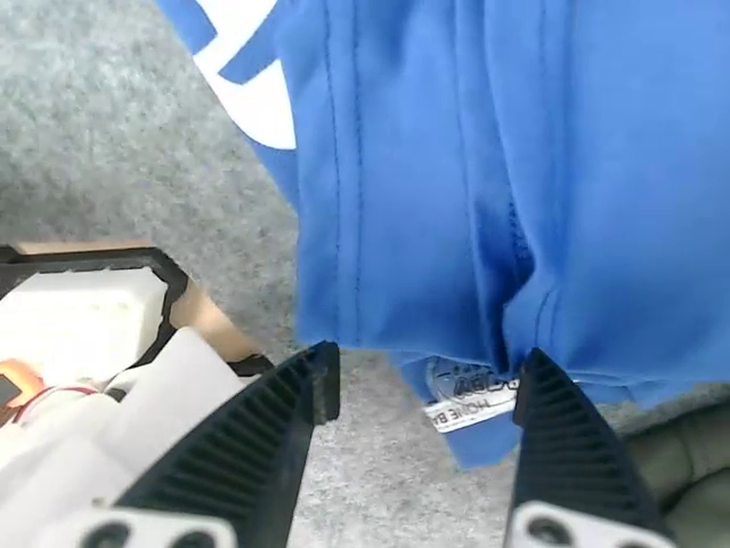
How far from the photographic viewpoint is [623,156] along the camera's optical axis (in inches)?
4.77

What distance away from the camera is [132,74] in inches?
5.62

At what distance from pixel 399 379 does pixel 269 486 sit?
9.9 centimetres

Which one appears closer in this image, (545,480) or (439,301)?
(545,480)

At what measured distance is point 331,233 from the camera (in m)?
0.141

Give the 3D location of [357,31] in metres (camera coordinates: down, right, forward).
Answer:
(-0.055, -0.004, 0.116)

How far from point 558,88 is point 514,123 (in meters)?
0.012

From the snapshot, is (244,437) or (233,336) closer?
(244,437)

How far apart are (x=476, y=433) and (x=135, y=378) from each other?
0.112 m

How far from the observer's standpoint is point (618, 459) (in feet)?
0.292

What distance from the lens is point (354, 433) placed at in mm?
201

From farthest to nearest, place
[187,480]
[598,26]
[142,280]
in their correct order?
[142,280]
[598,26]
[187,480]

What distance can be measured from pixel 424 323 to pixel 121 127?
0.346 feet

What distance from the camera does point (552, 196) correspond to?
12.4 cm

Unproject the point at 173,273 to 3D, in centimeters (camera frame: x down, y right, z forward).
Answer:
(0.0, -6.9, 17.4)

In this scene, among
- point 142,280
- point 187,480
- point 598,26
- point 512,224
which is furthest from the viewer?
point 142,280

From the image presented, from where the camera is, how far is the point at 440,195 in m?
0.132

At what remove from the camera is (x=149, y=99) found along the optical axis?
0.145 m

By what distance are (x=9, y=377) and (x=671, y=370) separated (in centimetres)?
21.5

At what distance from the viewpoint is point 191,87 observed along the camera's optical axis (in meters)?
0.142

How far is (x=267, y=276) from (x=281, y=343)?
1.03 inches

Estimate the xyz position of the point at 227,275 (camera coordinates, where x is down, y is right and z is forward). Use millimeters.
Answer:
(0, -49, 171)

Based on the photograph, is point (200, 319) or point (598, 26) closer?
point (598, 26)
